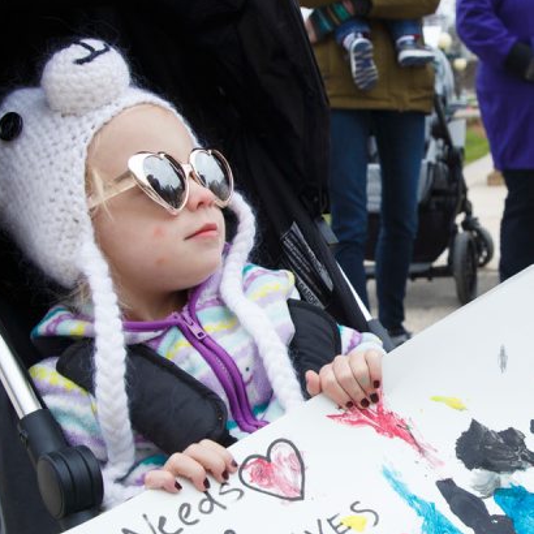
(1) How far does the camera sit from the striped hooded sweatshirt? No need to be exact.
Solution: 113cm
(2) Along the viewing direction, how far away is the sunglasses lens seen at x=166, y=180? No need to be exact.
Solution: 111cm
(3) whats closer to the camera the spot at x=407, y=421 or the spot at x=289, y=89
Solution: the spot at x=407, y=421
(4) Check the photo: how much farther is the spot at x=44, y=345 than the spot at x=344, y=515? No need to be exact.
Solution: 21cm
(5) Estimate the distance from the camera to the white knit animal hat. No need to be exact.
Solution: 113cm
